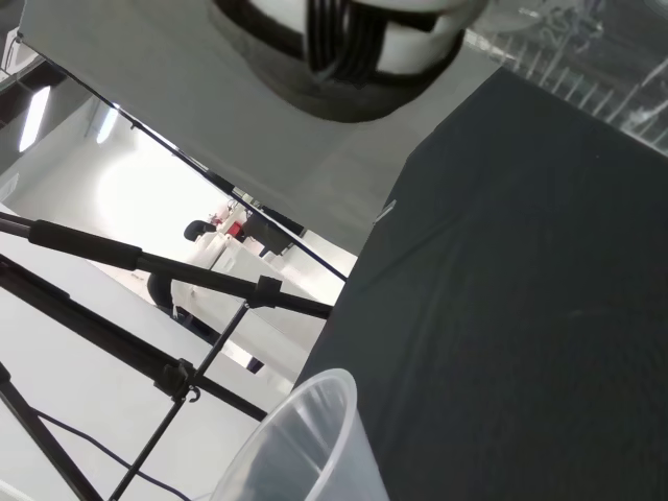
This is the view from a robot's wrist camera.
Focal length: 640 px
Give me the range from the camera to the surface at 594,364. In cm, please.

~29.8 centimetres.

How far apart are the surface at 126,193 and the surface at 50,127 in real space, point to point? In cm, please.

~88.7 centimetres.

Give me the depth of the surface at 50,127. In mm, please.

~5624 millimetres.

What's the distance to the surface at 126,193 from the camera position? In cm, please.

~558.0 centimetres.

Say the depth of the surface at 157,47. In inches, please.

~73.4 inches.

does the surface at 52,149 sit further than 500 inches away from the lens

No.

